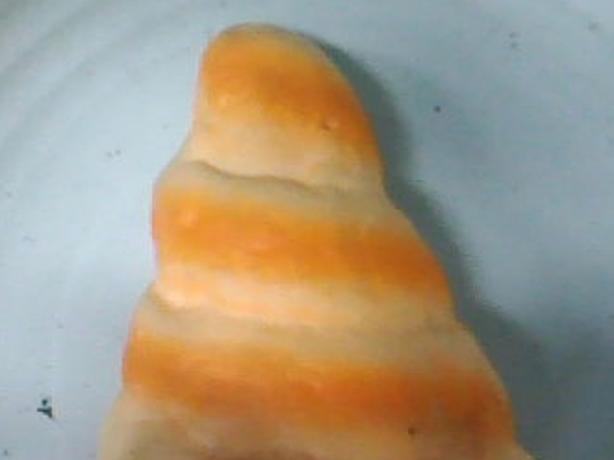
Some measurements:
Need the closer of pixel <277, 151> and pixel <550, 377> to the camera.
I'd say pixel <277, 151>.
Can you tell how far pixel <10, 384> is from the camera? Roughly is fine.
The depth is 18 cm.
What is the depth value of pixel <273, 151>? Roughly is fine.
Roughly 16 cm from the viewpoint.
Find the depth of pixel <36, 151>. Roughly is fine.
18 cm.
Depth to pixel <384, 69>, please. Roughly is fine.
The depth is 19 cm.
